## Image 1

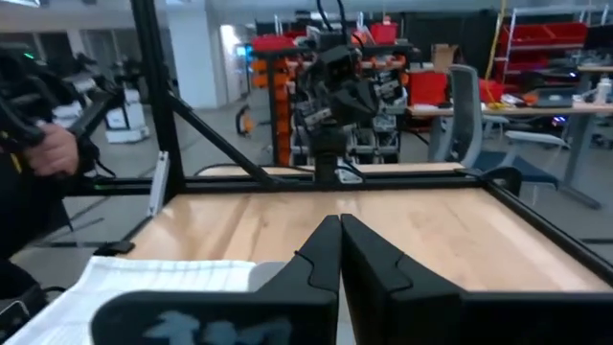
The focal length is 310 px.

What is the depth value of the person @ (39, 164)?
0.46 m

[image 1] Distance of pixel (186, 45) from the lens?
4.65 m

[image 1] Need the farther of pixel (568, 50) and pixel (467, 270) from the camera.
pixel (568, 50)

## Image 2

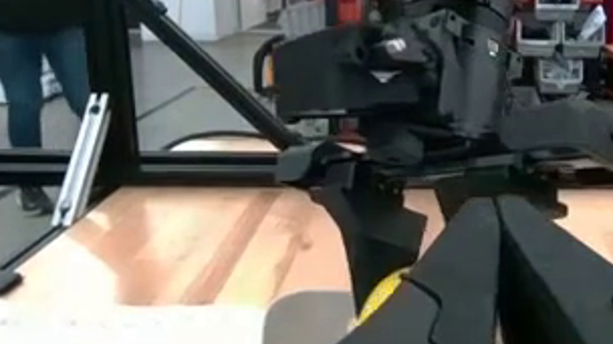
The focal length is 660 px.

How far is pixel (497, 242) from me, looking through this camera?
0.08 m

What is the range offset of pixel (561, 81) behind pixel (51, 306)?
1.57 m

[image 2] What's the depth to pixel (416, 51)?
0.26 m

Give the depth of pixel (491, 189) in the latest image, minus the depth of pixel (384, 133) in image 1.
-1.94 m

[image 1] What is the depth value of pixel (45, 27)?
4.24 m

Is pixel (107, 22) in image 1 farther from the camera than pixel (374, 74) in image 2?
yes

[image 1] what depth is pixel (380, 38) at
2.06 m

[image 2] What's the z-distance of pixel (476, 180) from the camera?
0.26 m

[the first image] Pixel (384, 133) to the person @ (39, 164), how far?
2.00 m

